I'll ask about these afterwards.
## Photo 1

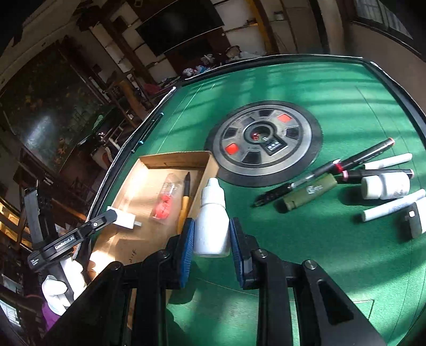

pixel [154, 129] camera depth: 0.510 meters
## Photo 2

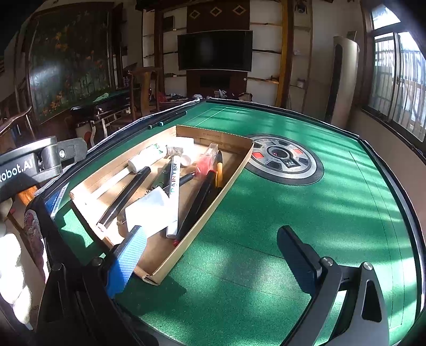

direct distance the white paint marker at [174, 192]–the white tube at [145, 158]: 0.111 meters
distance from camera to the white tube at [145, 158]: 0.286 meters
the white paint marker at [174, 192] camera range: 0.223 meters
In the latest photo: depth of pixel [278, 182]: 0.284 meters
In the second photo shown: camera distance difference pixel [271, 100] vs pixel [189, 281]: 2.039 meters
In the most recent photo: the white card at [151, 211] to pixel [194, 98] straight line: 2.724 meters
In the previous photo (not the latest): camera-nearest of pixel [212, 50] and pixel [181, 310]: pixel [181, 310]
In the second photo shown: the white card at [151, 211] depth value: 0.178 meters
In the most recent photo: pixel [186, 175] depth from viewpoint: 0.270 meters
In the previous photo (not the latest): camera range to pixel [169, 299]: 0.187 meters
